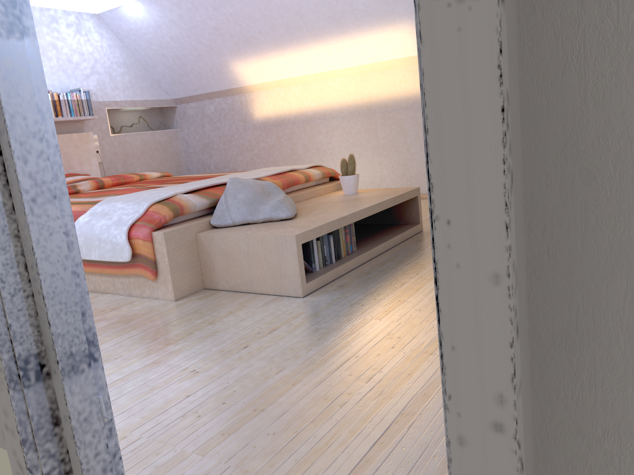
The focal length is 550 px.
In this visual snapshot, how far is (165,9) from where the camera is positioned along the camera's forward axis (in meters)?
5.42

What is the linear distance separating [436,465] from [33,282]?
3.11ft

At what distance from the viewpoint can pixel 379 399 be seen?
157 cm

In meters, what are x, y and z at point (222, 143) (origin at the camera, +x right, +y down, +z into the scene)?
(-1.11, -1.10, 6.46)

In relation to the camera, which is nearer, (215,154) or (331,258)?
(331,258)

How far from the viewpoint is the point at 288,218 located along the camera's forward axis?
117 inches

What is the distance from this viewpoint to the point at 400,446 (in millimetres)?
1333

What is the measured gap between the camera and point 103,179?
4638 mm

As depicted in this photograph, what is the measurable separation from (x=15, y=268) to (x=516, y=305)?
0.96 m

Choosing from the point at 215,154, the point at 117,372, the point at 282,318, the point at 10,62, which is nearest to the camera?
the point at 10,62

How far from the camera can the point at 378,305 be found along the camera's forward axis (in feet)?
7.77

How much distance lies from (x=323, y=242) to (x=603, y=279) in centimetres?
231

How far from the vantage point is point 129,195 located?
3.17 meters

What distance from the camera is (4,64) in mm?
1012

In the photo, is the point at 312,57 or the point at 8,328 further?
the point at 312,57

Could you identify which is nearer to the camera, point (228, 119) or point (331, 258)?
point (331, 258)

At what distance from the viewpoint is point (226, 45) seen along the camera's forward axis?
5.57m

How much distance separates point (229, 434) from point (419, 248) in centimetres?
208

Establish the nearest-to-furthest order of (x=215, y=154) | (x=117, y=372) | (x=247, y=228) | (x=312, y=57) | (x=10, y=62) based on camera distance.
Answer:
(x=10, y=62)
(x=117, y=372)
(x=247, y=228)
(x=312, y=57)
(x=215, y=154)

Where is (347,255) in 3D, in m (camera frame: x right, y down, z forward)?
(0.17, 0.10, 3.09)

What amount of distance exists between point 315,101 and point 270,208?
2.96 meters

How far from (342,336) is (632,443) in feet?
4.84

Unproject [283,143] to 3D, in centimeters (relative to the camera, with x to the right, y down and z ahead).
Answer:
(-37, -102, 599)
